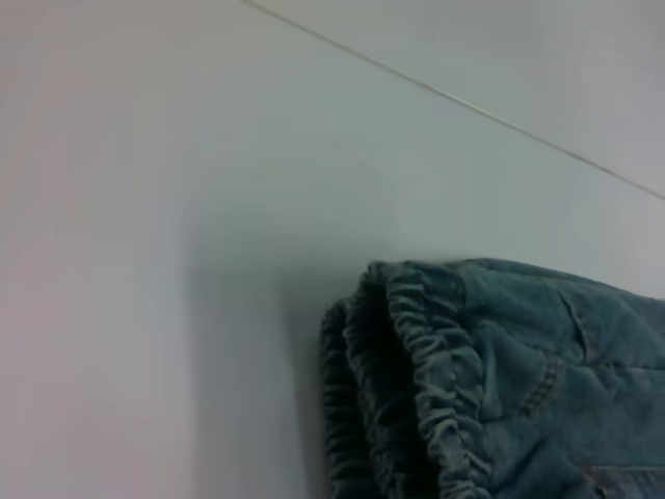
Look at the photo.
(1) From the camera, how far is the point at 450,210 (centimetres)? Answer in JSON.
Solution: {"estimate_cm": 34.6}
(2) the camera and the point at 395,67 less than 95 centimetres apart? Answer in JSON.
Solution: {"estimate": true}
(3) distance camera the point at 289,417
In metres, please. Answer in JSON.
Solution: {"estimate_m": 0.229}
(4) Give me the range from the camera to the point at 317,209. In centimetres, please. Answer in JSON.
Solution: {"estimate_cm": 29.0}
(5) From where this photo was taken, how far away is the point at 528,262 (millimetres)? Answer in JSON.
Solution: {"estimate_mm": 360}
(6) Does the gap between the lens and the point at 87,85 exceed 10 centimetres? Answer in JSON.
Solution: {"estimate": true}
